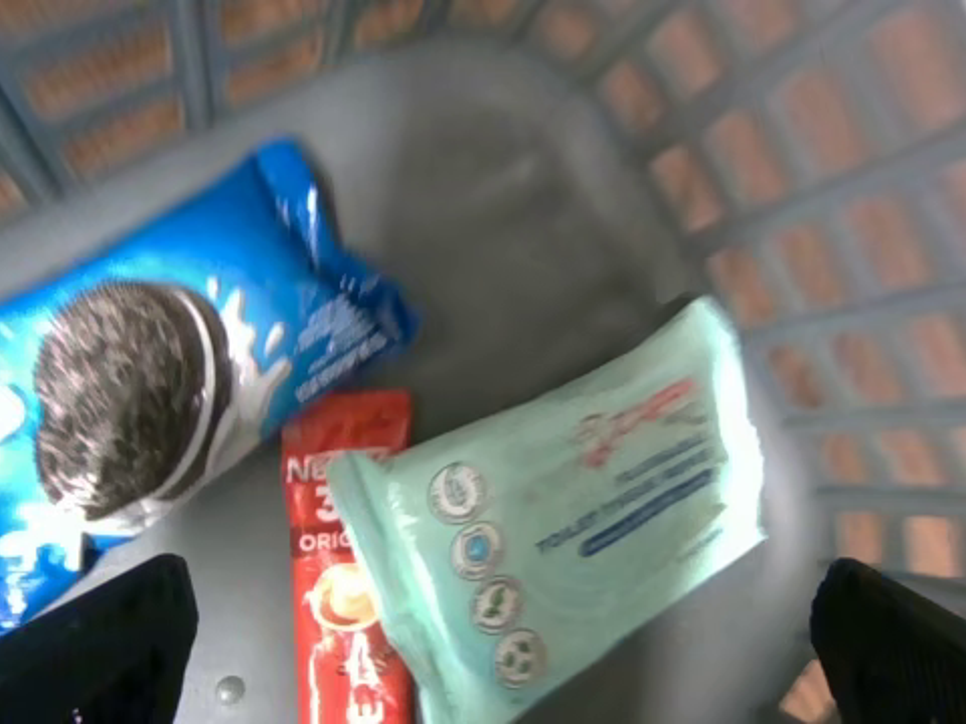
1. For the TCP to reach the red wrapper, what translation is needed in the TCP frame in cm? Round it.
3 centimeters to the left / 6 centimeters down / 3 centimeters forward
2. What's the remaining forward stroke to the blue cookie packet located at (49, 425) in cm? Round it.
Around 4 centimeters
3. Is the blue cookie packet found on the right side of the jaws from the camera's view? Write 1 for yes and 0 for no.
0
